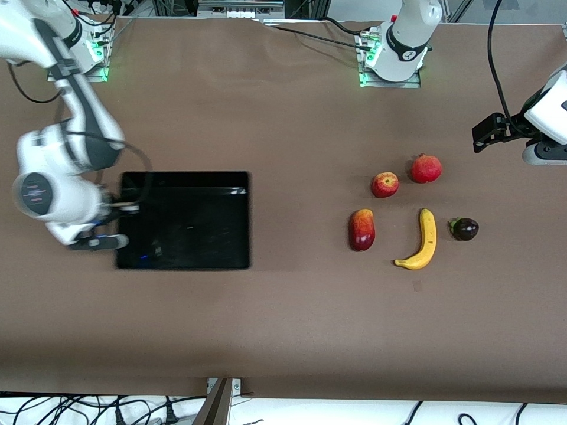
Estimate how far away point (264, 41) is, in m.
1.279
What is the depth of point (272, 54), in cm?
126.4
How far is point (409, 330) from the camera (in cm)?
100.7
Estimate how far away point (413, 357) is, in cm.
98.5
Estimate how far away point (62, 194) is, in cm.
63.0
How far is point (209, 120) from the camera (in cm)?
121.2
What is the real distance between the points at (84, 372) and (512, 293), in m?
1.146
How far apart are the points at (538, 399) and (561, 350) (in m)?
0.143
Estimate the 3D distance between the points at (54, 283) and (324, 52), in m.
1.104
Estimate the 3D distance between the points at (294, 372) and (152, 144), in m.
0.766
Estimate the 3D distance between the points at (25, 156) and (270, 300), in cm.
67.7
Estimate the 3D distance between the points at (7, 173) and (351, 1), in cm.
207.7
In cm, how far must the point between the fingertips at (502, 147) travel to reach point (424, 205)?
44.0
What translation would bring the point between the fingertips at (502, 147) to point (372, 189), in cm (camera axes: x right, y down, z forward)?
-7.5, 4.9, 43.5
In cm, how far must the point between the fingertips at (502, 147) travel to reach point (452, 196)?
46.6
